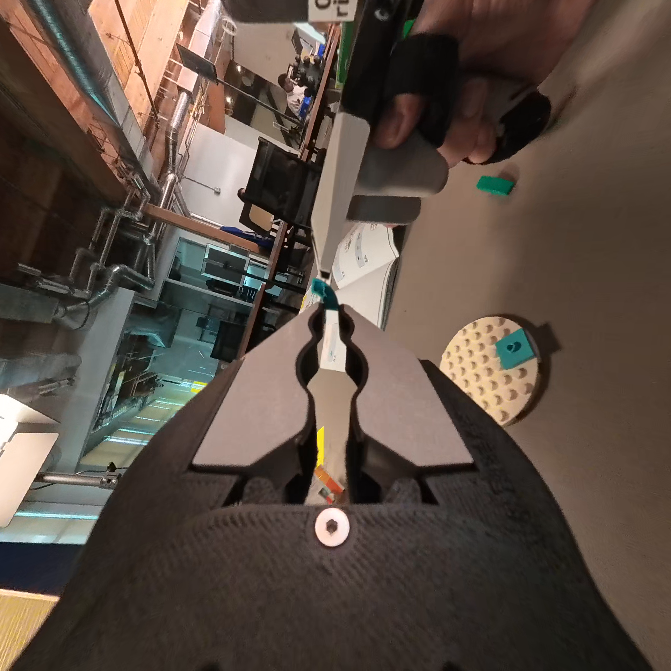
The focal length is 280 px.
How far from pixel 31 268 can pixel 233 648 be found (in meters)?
4.49

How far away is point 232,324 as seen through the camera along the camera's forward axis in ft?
10.64

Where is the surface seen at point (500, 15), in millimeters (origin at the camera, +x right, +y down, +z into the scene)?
(73, -143, 125)

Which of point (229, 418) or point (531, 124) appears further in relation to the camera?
point (531, 124)

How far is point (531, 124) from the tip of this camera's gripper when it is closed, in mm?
147

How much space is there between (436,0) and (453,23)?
1.2 cm

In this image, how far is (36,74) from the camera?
7.719ft

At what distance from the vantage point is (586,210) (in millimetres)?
133

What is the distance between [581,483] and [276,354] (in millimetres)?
124

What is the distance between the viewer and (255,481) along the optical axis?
6.0cm

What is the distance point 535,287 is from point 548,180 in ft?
0.21

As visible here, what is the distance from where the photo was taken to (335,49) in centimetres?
256.2

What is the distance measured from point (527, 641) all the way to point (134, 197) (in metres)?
5.88

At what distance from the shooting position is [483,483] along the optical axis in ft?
0.20

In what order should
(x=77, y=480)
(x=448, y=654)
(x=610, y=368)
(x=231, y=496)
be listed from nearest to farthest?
(x=448, y=654) → (x=231, y=496) → (x=610, y=368) → (x=77, y=480)

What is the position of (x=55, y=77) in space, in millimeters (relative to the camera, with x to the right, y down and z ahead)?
(-3044, -2801, 3056)

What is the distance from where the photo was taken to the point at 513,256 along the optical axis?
0.16 metres

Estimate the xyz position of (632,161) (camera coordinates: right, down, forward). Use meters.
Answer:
(0.127, -0.075, 0.120)

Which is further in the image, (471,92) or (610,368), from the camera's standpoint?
(471,92)

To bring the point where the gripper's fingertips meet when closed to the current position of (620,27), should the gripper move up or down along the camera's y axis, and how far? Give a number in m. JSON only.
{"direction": "up", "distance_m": 0.140}

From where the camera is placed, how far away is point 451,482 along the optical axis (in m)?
0.06

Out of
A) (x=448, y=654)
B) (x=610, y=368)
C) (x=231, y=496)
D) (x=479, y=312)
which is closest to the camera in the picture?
(x=448, y=654)

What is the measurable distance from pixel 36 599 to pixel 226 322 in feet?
9.99

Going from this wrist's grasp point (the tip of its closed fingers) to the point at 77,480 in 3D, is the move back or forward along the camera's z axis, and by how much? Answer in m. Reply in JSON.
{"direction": "forward", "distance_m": 0.478}

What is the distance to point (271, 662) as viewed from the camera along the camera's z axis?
1.46 inches

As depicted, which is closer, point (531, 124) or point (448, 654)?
point (448, 654)

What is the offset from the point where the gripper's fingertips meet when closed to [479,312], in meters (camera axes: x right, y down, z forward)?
(0.090, 0.001, 0.024)
